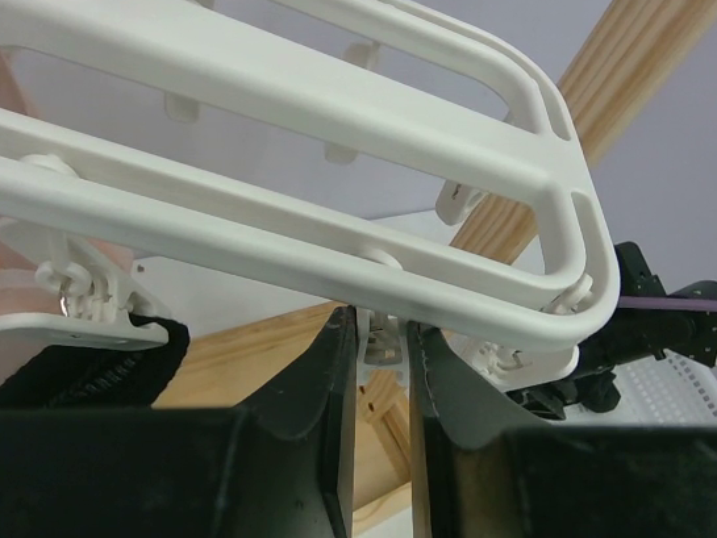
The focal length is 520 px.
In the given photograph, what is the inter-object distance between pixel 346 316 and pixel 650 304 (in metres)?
0.429

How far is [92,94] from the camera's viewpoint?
1.593 ft

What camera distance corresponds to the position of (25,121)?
100 millimetres

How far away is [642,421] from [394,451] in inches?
15.04

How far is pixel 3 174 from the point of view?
9.1 centimetres

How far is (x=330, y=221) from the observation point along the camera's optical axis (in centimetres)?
11.2

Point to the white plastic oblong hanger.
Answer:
[280, 83]

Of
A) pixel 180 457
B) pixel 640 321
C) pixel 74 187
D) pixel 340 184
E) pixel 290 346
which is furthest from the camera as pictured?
pixel 340 184

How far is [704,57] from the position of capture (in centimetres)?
70.9

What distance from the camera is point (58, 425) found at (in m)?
0.035

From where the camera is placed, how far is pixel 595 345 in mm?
525

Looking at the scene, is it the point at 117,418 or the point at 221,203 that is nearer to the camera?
the point at 117,418

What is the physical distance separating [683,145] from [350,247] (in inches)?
32.83

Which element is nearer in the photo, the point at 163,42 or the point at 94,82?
the point at 163,42

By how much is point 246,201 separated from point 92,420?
0.076 m

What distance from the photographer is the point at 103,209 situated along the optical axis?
0.095 meters

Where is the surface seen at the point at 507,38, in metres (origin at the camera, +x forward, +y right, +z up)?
(0.624, 0.186, 0.287)

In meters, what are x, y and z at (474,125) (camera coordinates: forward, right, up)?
(0.153, 0.035, 0.043)
